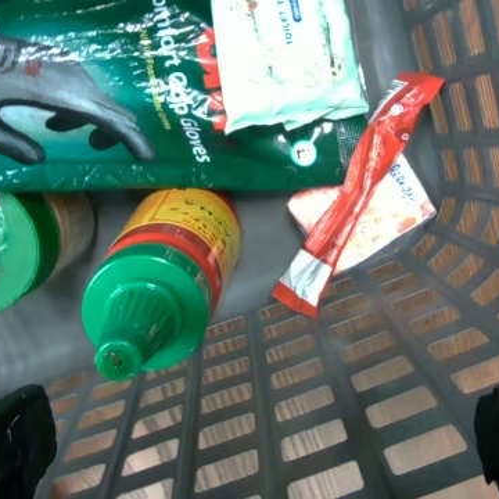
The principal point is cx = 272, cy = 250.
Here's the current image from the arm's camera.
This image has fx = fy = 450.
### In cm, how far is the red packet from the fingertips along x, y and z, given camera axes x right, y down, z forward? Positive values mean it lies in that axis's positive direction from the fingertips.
(7.8, -12.1, 14.9)

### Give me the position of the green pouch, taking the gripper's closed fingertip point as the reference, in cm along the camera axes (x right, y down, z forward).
(-12.4, -10.8, 12.0)

